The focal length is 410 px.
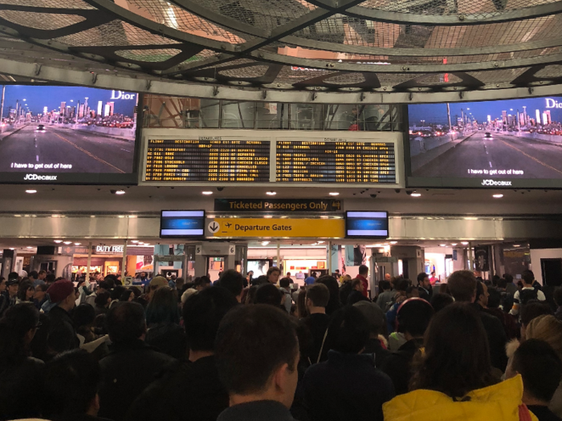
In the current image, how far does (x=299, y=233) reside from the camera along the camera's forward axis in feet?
33.3

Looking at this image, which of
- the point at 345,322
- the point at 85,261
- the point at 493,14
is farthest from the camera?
the point at 85,261

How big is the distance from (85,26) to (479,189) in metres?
8.45

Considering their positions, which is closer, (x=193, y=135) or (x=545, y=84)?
(x=545, y=84)

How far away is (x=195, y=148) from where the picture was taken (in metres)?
8.70

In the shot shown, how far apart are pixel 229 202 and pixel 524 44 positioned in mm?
8187

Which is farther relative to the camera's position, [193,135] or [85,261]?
[85,261]

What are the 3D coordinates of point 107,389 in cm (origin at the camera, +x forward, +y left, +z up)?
(217, 92, -94)

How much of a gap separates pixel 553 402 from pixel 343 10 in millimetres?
2284

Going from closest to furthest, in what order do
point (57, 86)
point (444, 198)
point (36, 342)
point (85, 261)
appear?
point (36, 342) → point (57, 86) → point (444, 198) → point (85, 261)

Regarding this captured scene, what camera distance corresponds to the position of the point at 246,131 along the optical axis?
8.73 metres

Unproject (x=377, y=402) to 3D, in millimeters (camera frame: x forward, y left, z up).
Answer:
(1846, -432, -861)

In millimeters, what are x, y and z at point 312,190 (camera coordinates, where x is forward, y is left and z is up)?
(9406, -722, 457)

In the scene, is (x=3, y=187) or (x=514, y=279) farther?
(x=514, y=279)

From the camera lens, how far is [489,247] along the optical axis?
463 inches

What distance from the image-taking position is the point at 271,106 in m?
9.31

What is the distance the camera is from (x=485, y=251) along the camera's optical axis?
1191 cm

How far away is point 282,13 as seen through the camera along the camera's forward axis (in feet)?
9.17

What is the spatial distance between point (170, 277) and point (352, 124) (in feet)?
21.0

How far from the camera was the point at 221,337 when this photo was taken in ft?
3.81

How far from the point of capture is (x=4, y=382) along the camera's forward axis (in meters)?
1.90

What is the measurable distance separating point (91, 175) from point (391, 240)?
23.9 ft

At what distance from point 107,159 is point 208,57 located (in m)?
5.97
